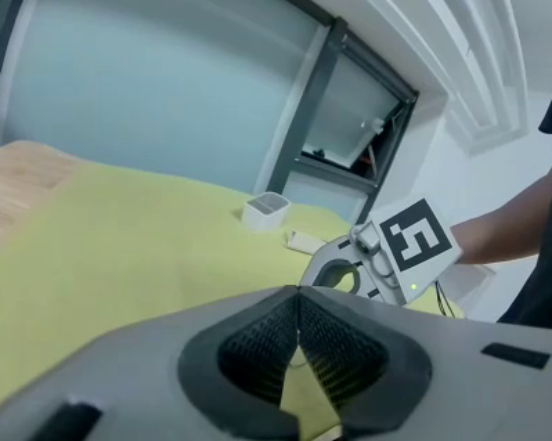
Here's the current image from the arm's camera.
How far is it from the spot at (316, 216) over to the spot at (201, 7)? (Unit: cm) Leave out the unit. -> 111.8
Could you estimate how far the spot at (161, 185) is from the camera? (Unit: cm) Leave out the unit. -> 61.5
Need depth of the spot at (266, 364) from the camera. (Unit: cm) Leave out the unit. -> 8.6
